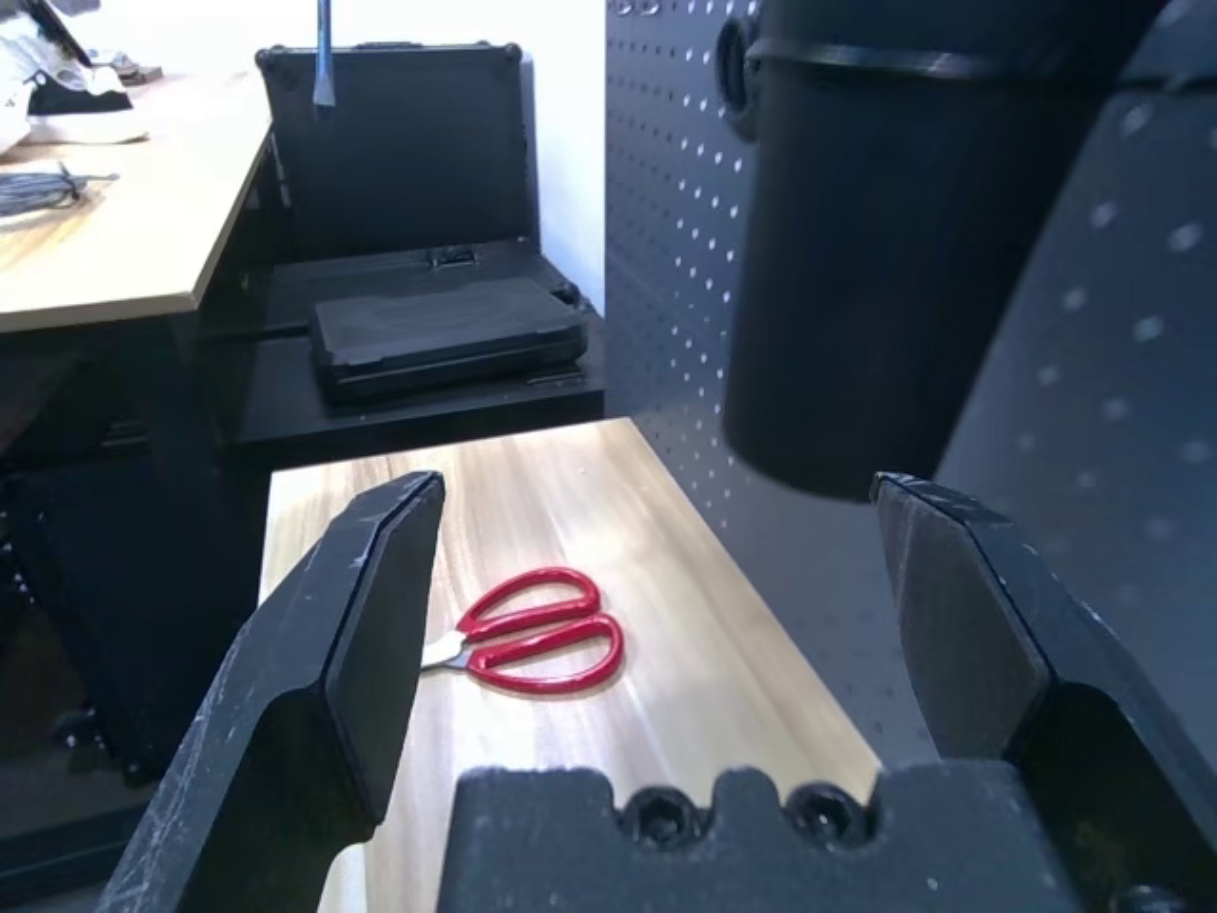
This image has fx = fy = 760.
### What gripper opening do I need for the scissors located at (453, 651)?
A. 93 mm B. 153 mm C. 251 mm D. 411 mm
A.

### From the camera, how far is the scissors located at (453, 651)?
A. 590 mm B. 410 mm
B.

